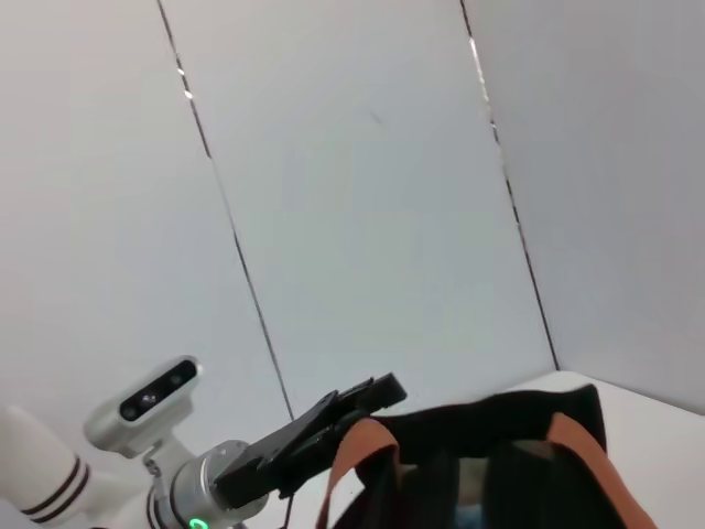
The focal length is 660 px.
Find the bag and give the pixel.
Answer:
(496, 468)

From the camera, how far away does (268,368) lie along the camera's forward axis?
2.938 ft

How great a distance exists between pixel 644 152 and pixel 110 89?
0.62 metres

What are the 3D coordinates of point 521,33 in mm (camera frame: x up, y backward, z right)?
(286, -826, 198)

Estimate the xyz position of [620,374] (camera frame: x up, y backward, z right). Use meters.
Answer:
(-0.137, -0.852, 0.330)

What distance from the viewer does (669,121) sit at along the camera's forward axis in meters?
0.65

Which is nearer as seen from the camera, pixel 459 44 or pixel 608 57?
pixel 608 57

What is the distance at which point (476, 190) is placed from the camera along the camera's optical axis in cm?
95.0

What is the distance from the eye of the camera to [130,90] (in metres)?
0.83

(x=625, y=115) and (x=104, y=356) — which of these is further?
(x=104, y=356)

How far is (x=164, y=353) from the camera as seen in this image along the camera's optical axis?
2.826 feet

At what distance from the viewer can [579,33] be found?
0.73m

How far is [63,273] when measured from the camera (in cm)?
82.6

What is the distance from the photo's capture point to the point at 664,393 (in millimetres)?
784

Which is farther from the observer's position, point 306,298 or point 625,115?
point 306,298

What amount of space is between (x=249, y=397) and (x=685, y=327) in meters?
0.54

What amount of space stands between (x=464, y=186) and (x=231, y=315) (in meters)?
0.37

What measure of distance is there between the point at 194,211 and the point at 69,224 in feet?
0.48
